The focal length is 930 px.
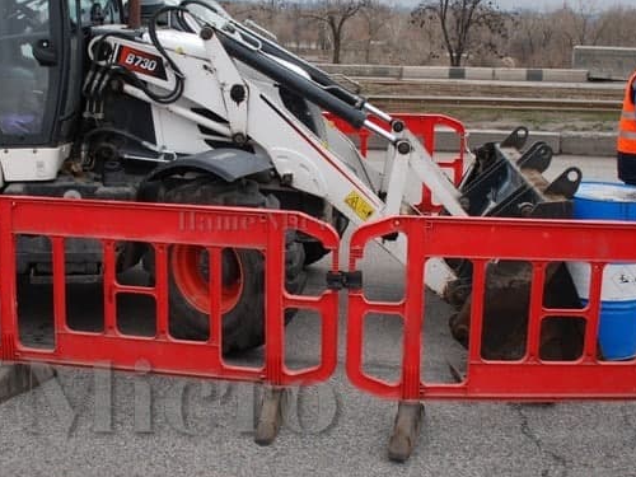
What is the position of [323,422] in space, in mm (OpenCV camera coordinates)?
(25, 906, 4602)

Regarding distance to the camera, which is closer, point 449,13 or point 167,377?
point 167,377

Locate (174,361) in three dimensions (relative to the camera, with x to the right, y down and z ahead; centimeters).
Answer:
(-73, 63, 470)

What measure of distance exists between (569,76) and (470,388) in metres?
22.9

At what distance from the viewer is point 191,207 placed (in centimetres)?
449

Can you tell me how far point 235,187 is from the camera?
5242mm

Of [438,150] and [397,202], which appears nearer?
[397,202]

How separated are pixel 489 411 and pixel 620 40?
1358 inches

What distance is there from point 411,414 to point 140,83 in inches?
104

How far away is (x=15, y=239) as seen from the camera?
205 inches

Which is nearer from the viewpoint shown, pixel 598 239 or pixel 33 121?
pixel 598 239

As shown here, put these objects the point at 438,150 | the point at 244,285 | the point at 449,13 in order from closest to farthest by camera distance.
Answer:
the point at 244,285 → the point at 438,150 → the point at 449,13

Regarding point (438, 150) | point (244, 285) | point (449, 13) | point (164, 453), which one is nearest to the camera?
point (164, 453)

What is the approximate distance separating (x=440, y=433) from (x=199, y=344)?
1.26 metres

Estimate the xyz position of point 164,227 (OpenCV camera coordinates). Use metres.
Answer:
(-0.76, -0.06, 4.56)

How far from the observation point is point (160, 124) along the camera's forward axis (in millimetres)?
5755

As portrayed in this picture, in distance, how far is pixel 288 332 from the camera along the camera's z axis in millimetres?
5832

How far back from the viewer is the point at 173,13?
631 centimetres

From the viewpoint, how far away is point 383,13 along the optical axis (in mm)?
37310

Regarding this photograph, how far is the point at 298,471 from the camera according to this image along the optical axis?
4.13 metres

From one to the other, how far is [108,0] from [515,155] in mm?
3485

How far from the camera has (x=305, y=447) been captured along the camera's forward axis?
436cm

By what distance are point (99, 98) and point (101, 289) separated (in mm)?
1563
